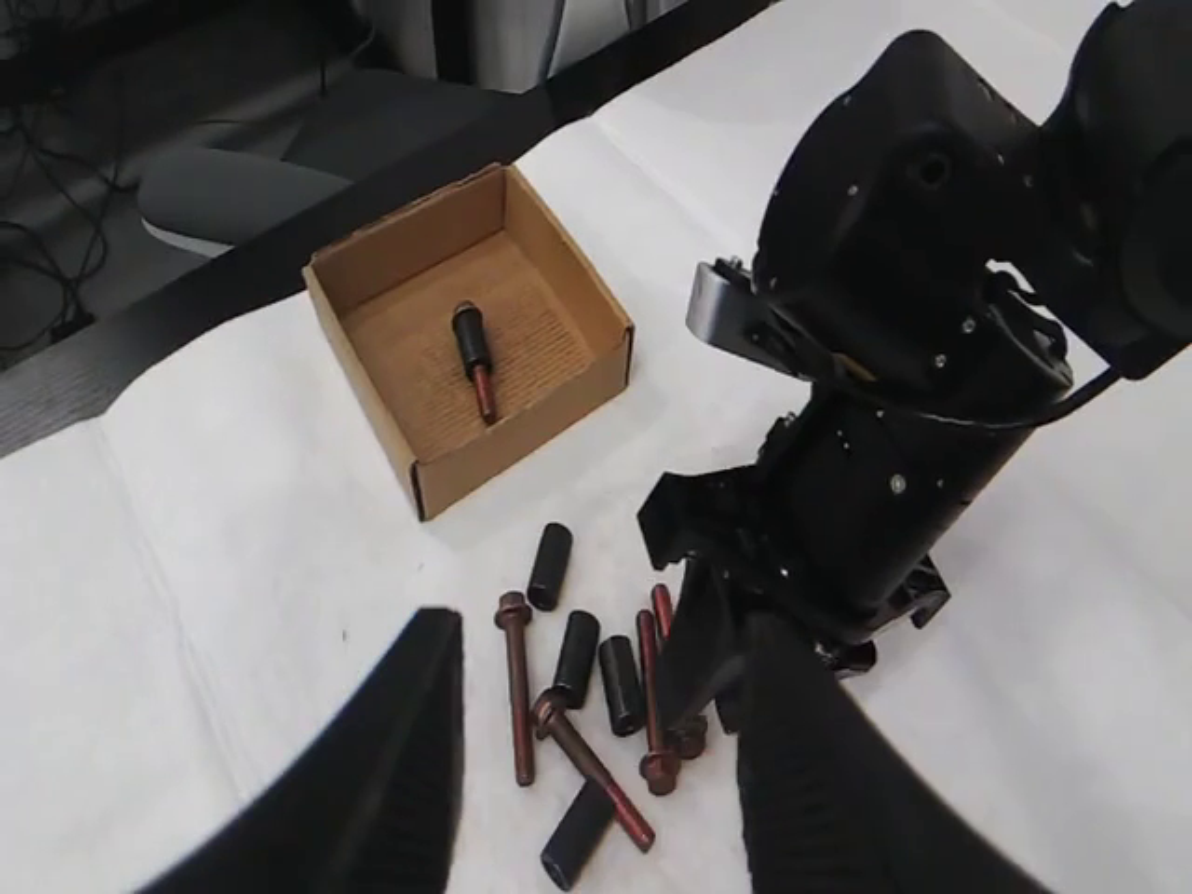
Q: The cardboard box at (481, 243): how wide in cm? Number only.
A: 14
Q: please estimate depth for the copper bolt at (552, 721)
Answer in cm. Number only.
A: 37
